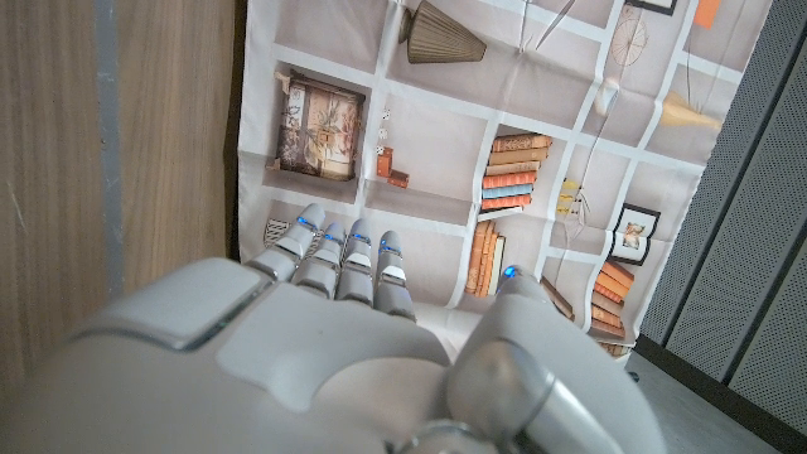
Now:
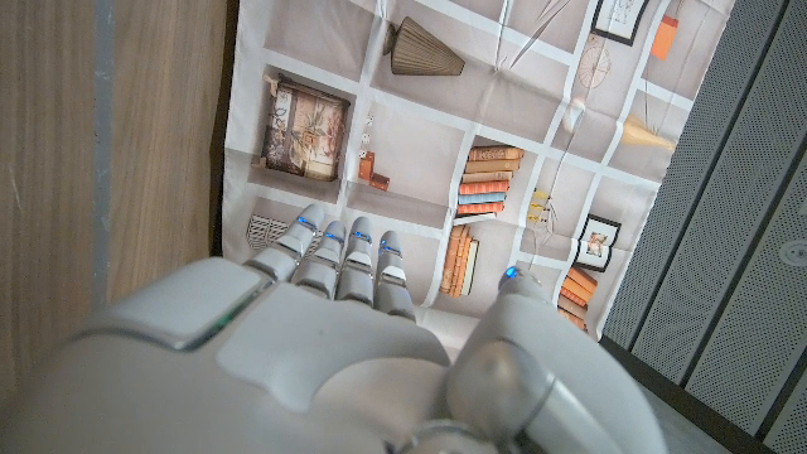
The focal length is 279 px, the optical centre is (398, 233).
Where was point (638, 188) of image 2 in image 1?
[680, 173]
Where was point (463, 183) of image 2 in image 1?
[487, 176]
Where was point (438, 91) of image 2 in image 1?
[458, 78]
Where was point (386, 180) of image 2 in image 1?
[405, 177]
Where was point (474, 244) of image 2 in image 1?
[501, 240]
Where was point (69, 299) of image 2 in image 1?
[84, 318]
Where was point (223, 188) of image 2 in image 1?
[238, 193]
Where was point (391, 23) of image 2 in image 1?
[407, 8]
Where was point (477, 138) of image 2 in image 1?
[501, 127]
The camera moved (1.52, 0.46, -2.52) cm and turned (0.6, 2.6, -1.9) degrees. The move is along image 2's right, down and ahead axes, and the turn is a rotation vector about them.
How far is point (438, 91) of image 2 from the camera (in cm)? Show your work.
Match in image 1: (458, 78)
Lens distortion: small, but non-square pixels can throw off triangulation
Depth ≈ 48.1 cm
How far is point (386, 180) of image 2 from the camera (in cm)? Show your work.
Match in image 1: (405, 177)
Lens distortion: small
With the camera's turn undone = (405, 177) rotated by (-0.6, -2.6, 1.9) degrees = (394, 180)
Shift in x = 394 − 386 = 8 px, too small to triangulate
Depth ≈ 49.4 cm
